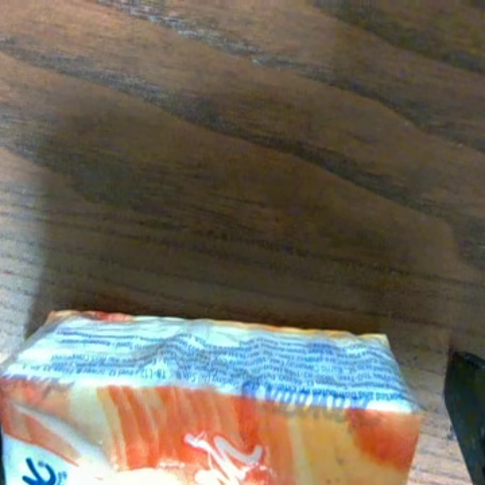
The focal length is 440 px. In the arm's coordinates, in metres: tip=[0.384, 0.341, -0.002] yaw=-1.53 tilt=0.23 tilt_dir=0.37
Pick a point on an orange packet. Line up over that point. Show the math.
Orange packet: pixel (200, 357)
Where the gripper would land: (222, 401)
Offset right in the image: about -0.002 m
Offset up in the image: about 0.017 m
Image right, in the arm's axes = (cos(yaw), sin(yaw)) = (cos(-1.53), sin(-1.53)) = (0.041, -0.999)
Image up, in the arm's axes = (-sin(yaw), cos(yaw)) = (0.999, 0.041)
Move = offset right * image right + offset up * image up = -0.002 * (0.041, -0.999) + 0.017 * (0.999, 0.041) = (0.017, 0.003) m
Goal = tip + move = (0.384, 0.341) + (0.017, 0.003) = (0.401, 0.344) m
Length of the move = sqrt(0.017^2 + 0.003^2) = 0.017 m
Lined up before the move (within 0.02 m)? 0.017 < 0.02, so yes
